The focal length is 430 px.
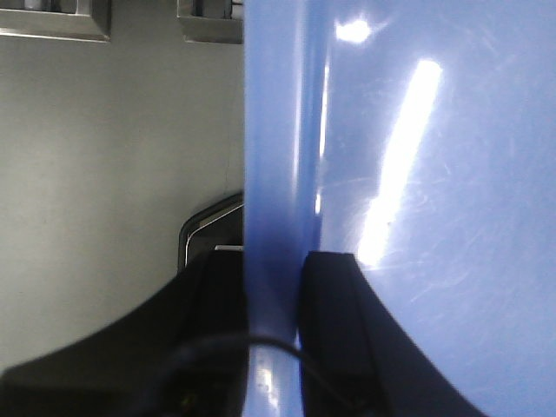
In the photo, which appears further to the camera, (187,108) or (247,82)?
(187,108)

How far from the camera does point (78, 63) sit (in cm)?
103.5

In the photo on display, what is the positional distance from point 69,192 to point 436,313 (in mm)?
943

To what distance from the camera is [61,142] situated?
93.8cm

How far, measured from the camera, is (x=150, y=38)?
1048mm

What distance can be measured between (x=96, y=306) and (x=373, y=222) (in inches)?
36.98

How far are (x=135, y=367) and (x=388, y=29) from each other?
0.133 meters

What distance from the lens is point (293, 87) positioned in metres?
0.113

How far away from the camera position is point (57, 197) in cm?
97.0

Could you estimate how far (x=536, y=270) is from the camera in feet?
0.576

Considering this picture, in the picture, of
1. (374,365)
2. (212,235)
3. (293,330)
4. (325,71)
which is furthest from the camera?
(212,235)

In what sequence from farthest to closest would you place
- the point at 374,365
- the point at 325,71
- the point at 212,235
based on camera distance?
the point at 212,235 > the point at 325,71 > the point at 374,365

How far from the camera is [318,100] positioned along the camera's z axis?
0.508ft

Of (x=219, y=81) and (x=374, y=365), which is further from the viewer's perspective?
(x=219, y=81)

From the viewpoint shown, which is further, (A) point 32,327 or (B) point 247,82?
(A) point 32,327

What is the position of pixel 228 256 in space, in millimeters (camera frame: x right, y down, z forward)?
(-10, 17, 107)

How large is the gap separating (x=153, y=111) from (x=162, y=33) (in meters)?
0.235

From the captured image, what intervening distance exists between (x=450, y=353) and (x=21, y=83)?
118.6 centimetres

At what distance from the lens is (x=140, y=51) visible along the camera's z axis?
968 millimetres

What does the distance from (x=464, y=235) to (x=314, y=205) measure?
60mm

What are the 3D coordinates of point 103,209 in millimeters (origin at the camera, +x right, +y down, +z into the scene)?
(-370, 47, 972)

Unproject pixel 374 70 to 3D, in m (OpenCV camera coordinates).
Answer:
(0.037, -0.041, 0.150)

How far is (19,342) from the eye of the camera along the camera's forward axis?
0.999 meters
